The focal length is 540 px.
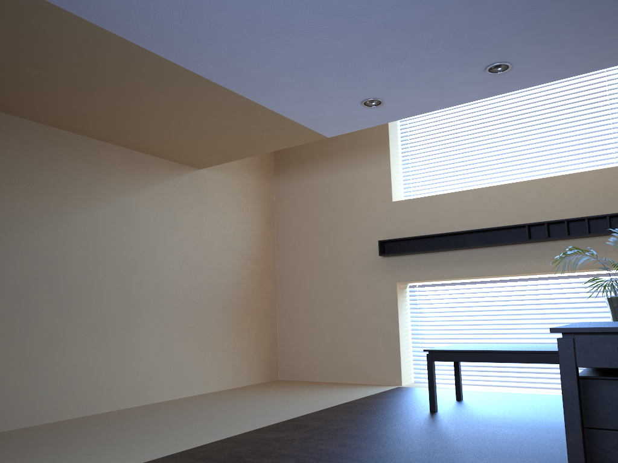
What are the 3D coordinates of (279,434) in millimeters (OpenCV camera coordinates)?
(-249, 1572, 4451)

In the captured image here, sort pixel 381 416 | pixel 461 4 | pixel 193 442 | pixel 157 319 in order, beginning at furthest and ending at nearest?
1. pixel 157 319
2. pixel 381 416
3. pixel 193 442
4. pixel 461 4

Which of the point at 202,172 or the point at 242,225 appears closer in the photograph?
the point at 202,172

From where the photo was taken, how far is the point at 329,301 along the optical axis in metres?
7.97

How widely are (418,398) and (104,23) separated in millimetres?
4846

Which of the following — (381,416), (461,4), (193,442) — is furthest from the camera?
(381,416)

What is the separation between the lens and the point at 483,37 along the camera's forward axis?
4.06 m

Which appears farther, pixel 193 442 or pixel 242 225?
pixel 242 225

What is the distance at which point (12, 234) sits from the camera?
5181 mm

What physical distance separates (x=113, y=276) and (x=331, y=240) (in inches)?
128

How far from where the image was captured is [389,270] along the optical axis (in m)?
7.47

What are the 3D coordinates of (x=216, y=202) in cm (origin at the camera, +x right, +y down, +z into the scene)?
(-132, -62, 760)

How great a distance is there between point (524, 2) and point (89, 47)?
10.3 ft

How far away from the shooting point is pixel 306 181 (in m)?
8.42

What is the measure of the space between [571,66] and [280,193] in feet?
16.3

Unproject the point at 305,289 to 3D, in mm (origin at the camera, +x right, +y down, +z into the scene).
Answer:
(-60, 671, 8246)

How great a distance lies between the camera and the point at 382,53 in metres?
4.26

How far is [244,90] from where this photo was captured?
4.87 meters

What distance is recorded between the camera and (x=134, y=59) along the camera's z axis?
4.23 metres

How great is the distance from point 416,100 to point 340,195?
2.95 metres

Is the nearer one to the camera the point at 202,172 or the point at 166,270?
the point at 166,270

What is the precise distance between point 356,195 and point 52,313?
4.35 meters

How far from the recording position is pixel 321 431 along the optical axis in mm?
4495
